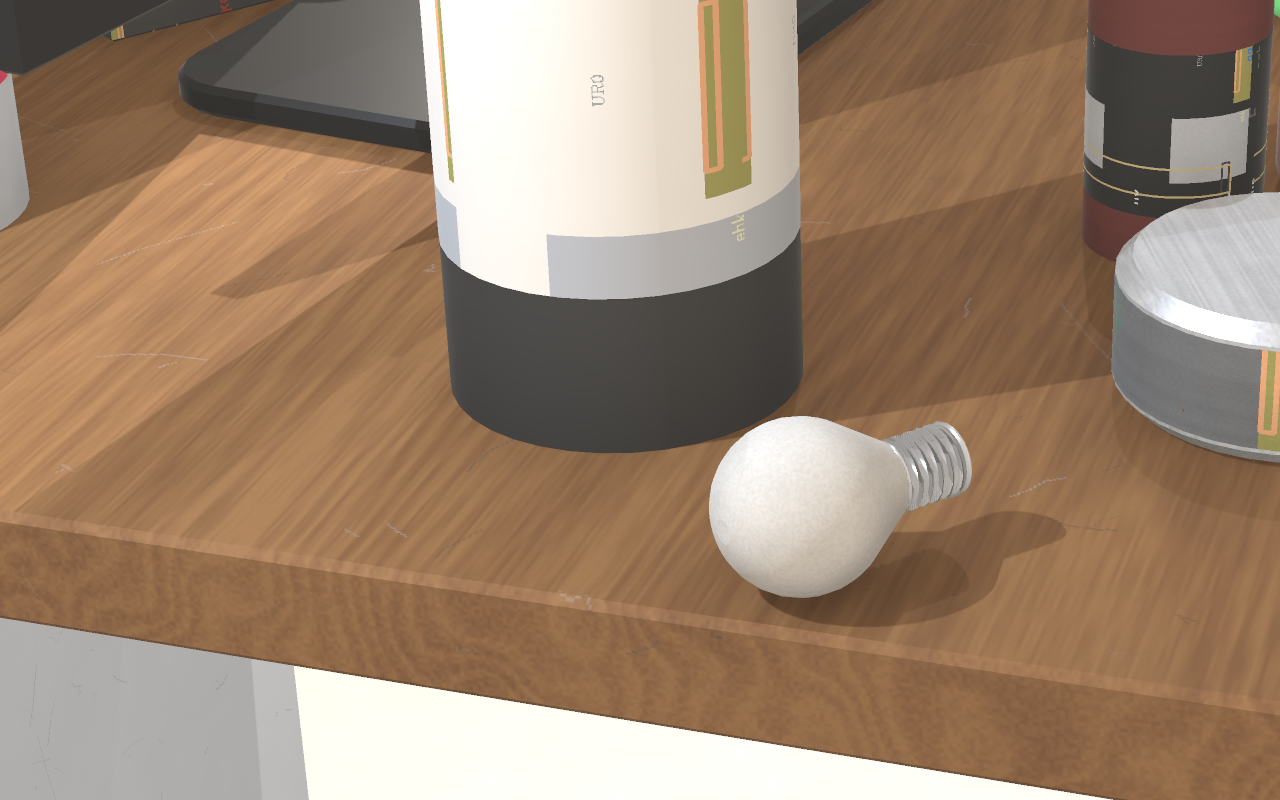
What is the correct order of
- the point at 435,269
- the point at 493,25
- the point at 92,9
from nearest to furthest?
1. the point at 493,25
2. the point at 92,9
3. the point at 435,269

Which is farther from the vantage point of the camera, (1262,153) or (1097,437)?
(1262,153)

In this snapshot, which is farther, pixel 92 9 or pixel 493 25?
pixel 92 9

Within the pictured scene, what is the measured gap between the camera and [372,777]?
5.899 feet

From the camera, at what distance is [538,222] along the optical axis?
659 mm

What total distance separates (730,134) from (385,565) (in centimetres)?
12.5

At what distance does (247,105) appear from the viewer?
0.881m

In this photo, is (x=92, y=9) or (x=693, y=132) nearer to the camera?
(x=693, y=132)

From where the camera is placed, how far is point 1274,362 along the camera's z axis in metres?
0.649

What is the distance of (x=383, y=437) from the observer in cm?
69.4

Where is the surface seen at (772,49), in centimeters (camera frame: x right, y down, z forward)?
(3.0, -8.0, 65.8)

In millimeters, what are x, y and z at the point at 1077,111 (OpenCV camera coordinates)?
(131, -86, 865)

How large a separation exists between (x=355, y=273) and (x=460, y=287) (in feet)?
0.332

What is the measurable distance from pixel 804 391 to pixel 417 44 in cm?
25.9

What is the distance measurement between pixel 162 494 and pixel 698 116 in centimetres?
15.3

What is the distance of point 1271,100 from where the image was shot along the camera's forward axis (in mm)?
866

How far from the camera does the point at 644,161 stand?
2.130 ft

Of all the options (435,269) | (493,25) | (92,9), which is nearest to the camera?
(493,25)

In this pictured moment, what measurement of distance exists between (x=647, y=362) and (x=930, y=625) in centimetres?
10.4

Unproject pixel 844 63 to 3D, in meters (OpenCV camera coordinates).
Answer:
(0.064, -0.106, 0.910)

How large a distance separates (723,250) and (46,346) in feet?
0.631

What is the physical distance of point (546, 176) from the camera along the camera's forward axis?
2.142 ft

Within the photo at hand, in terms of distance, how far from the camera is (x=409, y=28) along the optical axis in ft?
3.040
